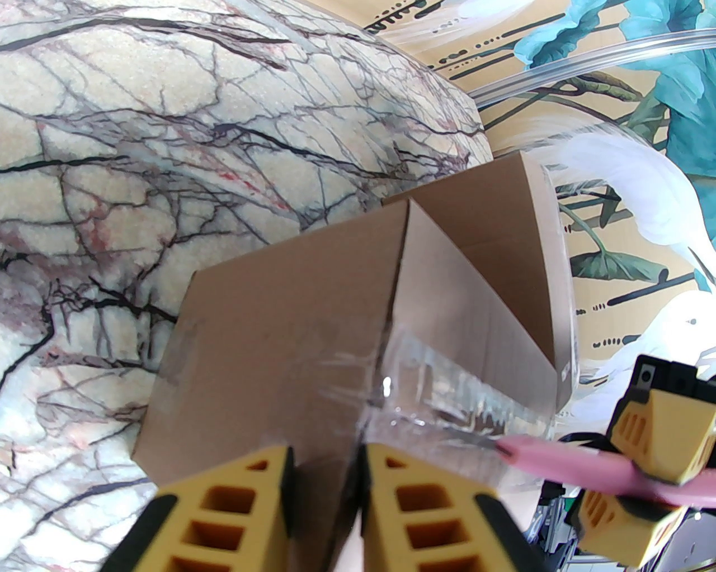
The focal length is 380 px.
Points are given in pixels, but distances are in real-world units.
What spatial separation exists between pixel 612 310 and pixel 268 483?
33.76 inches

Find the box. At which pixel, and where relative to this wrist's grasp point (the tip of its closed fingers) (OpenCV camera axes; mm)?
[279,313], offset (-11, -32, 44)

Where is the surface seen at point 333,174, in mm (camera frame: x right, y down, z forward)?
(8, -94, 344)

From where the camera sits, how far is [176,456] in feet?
0.479

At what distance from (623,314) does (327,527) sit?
2.779 ft

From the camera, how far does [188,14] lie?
24.9 cm

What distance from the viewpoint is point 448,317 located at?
0.393ft

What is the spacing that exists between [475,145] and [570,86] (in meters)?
0.314

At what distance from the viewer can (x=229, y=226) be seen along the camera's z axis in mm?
258

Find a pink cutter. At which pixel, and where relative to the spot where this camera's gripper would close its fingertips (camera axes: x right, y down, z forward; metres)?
(564, 464), offset (0.080, 0.014, -0.006)

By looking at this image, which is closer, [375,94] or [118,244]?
[118,244]

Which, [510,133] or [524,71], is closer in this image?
[524,71]

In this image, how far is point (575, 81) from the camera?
598mm

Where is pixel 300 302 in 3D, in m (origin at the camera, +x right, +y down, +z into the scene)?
(-0.008, 0.010, 0.130)

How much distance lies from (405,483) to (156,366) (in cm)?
18.1

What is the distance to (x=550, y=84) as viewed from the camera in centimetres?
64.1

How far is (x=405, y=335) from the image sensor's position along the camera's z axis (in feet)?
0.331

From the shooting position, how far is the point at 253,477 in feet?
0.231
